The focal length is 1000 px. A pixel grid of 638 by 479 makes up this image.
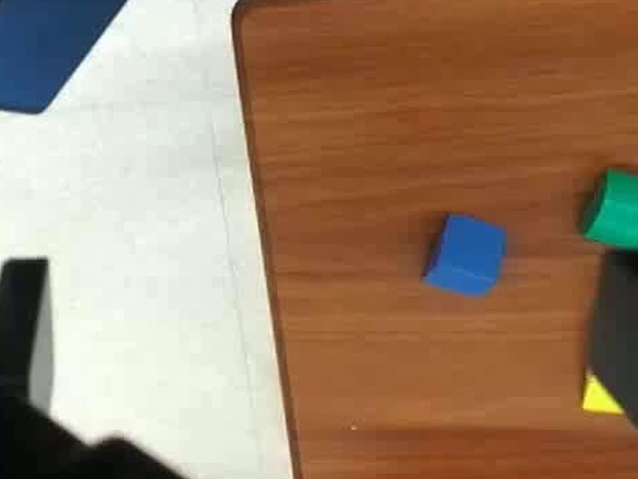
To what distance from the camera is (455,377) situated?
573 millimetres

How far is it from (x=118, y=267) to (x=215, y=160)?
0.237 meters

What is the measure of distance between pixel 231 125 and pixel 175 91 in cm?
9.2

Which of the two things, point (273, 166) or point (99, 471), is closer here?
point (99, 471)

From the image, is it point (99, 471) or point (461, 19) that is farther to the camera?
point (461, 19)

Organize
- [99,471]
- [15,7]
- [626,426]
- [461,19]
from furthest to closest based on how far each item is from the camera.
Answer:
[626,426] > [461,19] > [15,7] > [99,471]

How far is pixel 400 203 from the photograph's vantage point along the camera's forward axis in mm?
537

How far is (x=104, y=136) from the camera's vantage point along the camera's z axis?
1416 millimetres

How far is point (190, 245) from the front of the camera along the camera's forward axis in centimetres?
146.0

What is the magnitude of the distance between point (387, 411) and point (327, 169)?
5.84 inches

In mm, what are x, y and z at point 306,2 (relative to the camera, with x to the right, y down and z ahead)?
(-7, -120, 504)

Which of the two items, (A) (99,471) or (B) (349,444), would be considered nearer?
(A) (99,471)

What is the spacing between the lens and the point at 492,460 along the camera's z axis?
0.591 metres

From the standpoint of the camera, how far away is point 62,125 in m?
1.420

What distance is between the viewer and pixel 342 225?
1.789 ft

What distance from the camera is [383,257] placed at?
21.66 inches

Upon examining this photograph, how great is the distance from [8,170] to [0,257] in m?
0.150

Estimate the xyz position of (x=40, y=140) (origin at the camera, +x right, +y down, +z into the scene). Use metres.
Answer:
(-0.411, -0.146, 1.434)

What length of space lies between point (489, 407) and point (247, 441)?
1.052 metres

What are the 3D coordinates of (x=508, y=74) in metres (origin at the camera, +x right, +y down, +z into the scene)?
(0.090, -0.081, 0.504)

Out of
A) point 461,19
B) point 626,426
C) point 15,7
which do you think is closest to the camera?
point 15,7

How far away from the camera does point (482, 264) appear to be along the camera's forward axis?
0.529 metres

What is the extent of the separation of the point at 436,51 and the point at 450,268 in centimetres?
11.0
